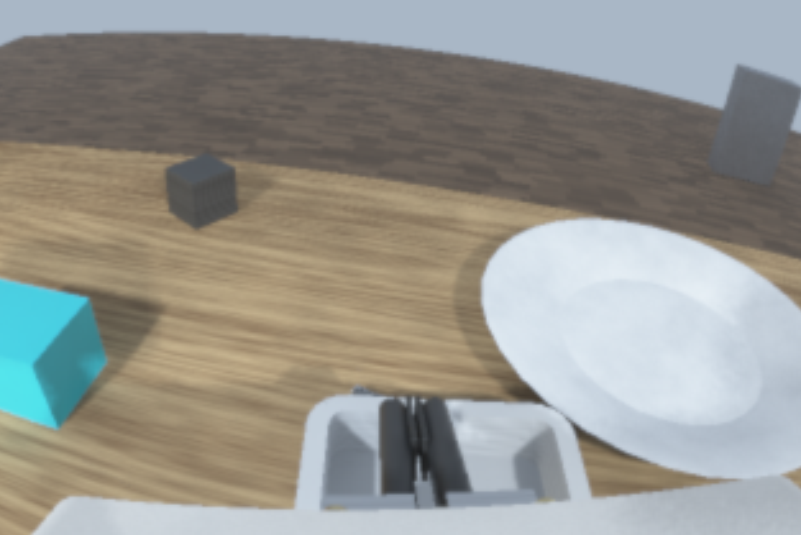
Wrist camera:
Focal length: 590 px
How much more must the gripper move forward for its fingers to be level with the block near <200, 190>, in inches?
7.7
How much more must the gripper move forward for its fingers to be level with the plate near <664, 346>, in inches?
4.7
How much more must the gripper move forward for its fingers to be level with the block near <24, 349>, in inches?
1.7
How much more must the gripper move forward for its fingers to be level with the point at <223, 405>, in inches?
2.9
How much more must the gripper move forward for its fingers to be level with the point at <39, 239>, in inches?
7.3
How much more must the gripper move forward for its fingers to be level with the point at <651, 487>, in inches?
1.6
